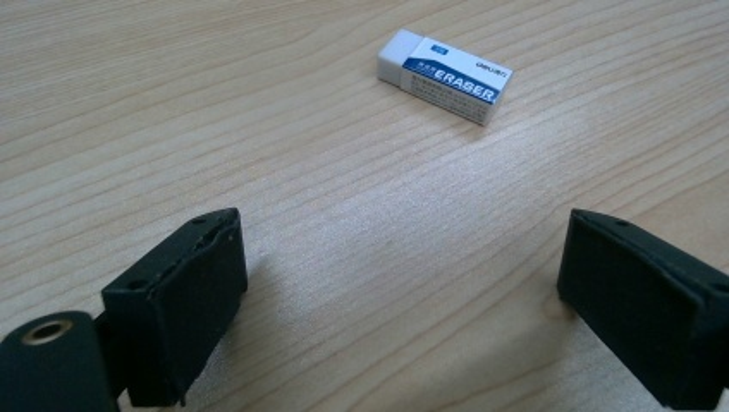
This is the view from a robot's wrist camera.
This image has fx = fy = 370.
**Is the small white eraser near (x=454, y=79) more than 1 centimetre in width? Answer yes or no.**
Yes

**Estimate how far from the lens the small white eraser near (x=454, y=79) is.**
~4.8 inches

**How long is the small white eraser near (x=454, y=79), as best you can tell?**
~1.7 inches

